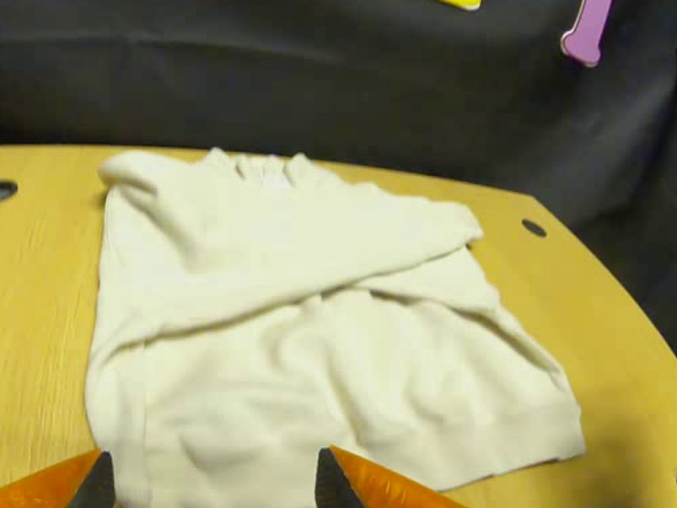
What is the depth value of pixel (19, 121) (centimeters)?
45.9

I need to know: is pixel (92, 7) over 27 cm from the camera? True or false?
True

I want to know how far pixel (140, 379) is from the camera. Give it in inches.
9.2

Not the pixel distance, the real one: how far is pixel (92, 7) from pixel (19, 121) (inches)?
8.5

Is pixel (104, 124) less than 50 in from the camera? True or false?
True

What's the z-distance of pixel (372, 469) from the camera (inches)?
4.9

